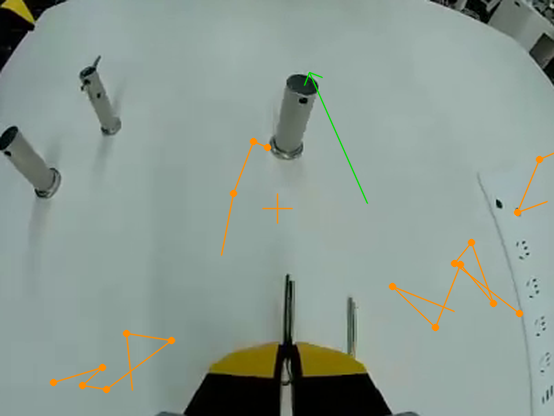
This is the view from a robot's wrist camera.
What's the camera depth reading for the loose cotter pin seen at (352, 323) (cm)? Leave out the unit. 17.1
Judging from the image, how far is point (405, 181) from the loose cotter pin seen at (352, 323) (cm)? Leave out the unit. 12.4
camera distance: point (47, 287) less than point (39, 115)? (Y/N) Y
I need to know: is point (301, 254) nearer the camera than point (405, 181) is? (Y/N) Y
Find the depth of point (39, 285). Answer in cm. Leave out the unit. 14.9
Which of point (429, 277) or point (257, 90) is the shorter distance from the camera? point (429, 277)
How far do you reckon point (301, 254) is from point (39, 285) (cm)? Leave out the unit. 18.7
